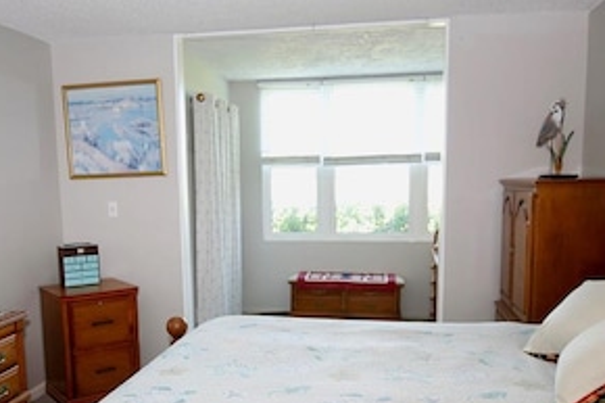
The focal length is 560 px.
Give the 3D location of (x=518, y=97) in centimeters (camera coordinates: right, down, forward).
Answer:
(134, -62, 371)

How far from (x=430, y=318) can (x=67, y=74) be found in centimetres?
397

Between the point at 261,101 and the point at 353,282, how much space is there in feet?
6.96

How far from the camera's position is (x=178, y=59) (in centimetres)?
402

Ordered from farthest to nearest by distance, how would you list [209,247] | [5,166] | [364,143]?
[364,143]
[209,247]
[5,166]

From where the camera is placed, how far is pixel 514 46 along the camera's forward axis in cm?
371

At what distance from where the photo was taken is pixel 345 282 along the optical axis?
17.8ft

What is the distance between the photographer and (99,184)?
13.4ft

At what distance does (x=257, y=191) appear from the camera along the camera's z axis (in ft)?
19.8

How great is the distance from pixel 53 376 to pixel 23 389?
914 mm

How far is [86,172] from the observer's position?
13.4ft

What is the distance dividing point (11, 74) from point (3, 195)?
79 centimetres

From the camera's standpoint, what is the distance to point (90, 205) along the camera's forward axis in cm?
410

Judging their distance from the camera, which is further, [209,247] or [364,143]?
[364,143]

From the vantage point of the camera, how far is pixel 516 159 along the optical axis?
12.2ft

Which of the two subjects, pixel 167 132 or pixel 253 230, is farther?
pixel 253 230

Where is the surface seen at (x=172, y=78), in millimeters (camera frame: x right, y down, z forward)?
(-917, -831, 4003)

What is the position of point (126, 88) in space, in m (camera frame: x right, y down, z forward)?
(-1.25, -0.77, 4.03)

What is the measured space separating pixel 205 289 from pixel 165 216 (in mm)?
921

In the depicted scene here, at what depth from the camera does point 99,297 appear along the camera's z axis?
11.4 feet

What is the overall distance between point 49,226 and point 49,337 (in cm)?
79

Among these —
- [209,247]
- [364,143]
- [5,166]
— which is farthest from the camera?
[364,143]

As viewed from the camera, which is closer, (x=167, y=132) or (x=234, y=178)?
(x=167, y=132)
